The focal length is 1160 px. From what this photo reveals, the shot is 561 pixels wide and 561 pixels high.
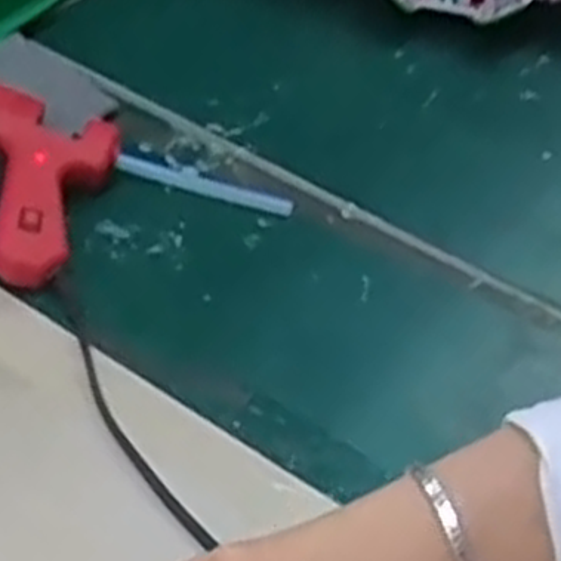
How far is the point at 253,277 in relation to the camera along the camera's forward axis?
0.577 meters

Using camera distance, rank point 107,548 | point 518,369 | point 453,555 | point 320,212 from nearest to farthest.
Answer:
1. point 453,555
2. point 107,548
3. point 518,369
4. point 320,212

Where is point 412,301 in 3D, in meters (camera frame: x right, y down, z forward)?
(0.066, 0.010, 0.580)

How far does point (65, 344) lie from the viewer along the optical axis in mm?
533

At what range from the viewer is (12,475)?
47.7 centimetres

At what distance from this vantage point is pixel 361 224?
24.17 inches

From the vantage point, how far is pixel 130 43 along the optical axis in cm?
68.9

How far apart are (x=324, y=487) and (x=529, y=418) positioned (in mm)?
143

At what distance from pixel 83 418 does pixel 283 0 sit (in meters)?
0.345

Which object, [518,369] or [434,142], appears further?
[434,142]

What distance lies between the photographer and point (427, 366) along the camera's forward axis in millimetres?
548

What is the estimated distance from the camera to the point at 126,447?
494mm

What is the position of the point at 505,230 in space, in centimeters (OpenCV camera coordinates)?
(12.1, -2.7, 62.4)

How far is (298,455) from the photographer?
0.502 m

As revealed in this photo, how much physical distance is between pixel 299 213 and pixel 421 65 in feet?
0.521

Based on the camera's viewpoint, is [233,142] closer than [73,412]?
No

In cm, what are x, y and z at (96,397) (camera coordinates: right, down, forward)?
(-8.2, 5.2, 51.4)

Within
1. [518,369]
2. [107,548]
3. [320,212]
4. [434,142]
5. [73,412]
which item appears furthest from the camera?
[434,142]

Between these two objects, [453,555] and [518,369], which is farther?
[518,369]

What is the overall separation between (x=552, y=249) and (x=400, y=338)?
11.1cm

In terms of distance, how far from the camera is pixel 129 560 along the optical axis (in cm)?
44.9

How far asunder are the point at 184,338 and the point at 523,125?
0.272 m

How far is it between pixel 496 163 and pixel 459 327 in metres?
0.146
